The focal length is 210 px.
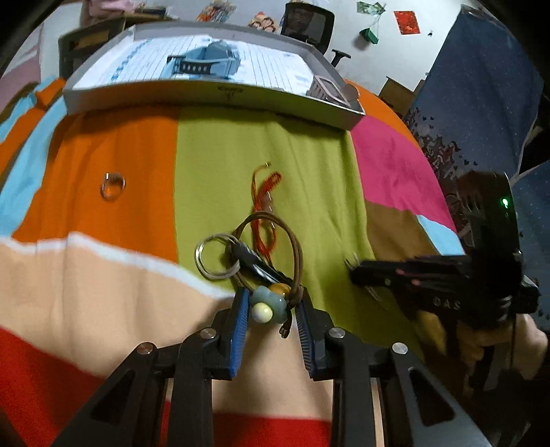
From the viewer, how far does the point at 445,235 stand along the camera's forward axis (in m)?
0.295

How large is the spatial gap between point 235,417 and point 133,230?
13.2 cm

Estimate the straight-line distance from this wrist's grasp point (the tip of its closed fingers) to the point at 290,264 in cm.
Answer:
3.0

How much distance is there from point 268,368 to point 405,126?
0.556m

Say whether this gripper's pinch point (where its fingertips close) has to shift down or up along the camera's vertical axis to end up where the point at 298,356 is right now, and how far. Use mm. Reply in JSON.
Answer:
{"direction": "down", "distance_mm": 41}

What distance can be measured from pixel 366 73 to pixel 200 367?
2.661 m

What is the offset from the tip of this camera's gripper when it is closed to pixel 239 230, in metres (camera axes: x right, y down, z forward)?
(-0.022, -0.041, 0.013)

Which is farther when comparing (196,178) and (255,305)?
(196,178)

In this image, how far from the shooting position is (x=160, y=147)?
0.144m

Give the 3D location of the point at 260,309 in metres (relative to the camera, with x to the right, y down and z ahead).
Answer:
(-0.006, 0.034, 0.101)

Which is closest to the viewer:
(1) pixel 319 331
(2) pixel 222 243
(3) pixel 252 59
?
(1) pixel 319 331

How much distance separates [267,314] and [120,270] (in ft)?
0.301

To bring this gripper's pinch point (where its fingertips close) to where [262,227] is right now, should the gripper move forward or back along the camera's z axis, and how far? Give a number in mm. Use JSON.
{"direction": "forward", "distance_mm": 23}

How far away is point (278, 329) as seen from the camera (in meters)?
0.127

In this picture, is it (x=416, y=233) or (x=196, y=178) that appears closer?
(x=196, y=178)

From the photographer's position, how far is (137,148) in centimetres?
13.8

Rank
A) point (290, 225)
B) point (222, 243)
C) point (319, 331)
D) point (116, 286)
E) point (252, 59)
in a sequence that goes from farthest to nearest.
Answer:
point (252, 59)
point (290, 225)
point (222, 243)
point (116, 286)
point (319, 331)

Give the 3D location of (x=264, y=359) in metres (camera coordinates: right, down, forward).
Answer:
(-0.004, 0.073, 0.115)

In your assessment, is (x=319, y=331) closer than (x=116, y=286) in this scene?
Yes

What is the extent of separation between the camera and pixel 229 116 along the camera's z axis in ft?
0.585

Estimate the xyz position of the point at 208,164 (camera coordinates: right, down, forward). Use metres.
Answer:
(-0.050, -0.060, 0.156)

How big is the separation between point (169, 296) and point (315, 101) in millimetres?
214

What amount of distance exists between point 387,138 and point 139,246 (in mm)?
370

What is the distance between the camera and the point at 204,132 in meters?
0.164

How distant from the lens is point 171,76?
15.0 centimetres

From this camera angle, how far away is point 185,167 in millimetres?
147

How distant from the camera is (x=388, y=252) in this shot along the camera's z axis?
22.1 centimetres
